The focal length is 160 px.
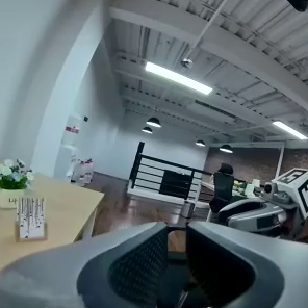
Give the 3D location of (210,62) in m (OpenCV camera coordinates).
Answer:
(1.000, -1.659, 2.434)

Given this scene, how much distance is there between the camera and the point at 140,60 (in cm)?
308.2

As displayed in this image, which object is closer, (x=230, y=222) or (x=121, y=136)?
(x=230, y=222)

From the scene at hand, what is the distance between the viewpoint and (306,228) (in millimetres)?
224

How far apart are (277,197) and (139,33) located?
9.746 feet

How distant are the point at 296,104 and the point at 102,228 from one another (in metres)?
4.432

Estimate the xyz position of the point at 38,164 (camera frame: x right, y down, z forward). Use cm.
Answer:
(-115.8, 12.5, 141.4)

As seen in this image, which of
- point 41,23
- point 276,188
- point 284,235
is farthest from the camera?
point 41,23

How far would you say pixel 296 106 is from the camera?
2.685m

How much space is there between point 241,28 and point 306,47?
3.206ft

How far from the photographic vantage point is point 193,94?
3.591 metres

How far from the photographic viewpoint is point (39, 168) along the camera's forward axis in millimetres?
1452

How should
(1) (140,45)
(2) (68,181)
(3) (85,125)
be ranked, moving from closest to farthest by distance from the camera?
(2) (68,181), (1) (140,45), (3) (85,125)

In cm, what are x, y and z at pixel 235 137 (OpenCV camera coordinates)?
(262.9, -49.7, 465.0)

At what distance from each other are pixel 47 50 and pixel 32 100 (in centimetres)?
51.1

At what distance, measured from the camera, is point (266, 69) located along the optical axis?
5.925 ft

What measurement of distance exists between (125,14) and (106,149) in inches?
131.80

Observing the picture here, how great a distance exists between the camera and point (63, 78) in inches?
53.19

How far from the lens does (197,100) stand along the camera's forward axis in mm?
3959

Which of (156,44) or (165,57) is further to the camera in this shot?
(165,57)

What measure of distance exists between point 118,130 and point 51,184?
11.583 ft

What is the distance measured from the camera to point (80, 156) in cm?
330.0

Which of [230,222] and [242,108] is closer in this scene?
[230,222]
